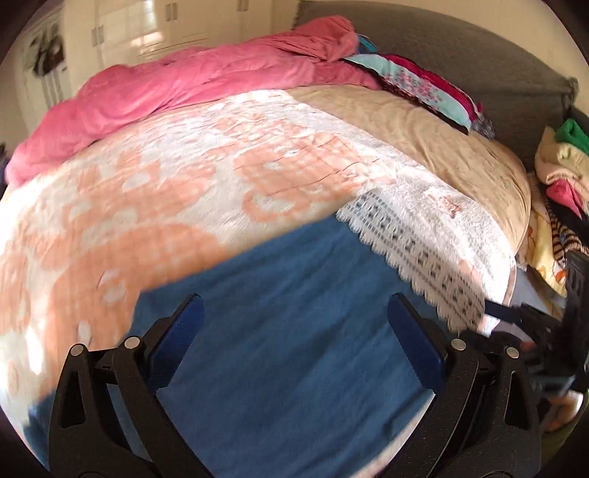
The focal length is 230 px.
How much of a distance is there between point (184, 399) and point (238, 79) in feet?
2.561

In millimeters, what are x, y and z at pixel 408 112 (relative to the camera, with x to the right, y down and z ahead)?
(386, -411, 616)

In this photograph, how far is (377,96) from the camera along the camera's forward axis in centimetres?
71.8

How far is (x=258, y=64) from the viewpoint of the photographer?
0.647 metres

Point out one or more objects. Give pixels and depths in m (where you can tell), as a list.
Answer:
- blue denim [287,349]: 0.159 m
- lace cuff [416,253]

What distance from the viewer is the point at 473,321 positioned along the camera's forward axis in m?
0.168

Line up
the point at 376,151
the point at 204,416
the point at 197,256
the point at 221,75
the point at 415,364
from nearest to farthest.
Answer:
the point at 415,364
the point at 204,416
the point at 197,256
the point at 376,151
the point at 221,75

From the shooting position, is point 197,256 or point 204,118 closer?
point 197,256

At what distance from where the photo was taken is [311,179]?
0.317m

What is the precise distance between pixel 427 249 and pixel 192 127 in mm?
511

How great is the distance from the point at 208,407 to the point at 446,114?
3.310 ft

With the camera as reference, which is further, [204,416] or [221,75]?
[221,75]

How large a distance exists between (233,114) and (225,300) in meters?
0.454

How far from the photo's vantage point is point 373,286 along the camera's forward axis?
200 mm

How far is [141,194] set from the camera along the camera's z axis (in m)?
0.284

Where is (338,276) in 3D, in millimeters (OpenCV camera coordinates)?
(41, 39, 205)

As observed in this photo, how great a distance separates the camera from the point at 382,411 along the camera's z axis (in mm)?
128

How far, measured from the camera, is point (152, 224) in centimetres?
24.9
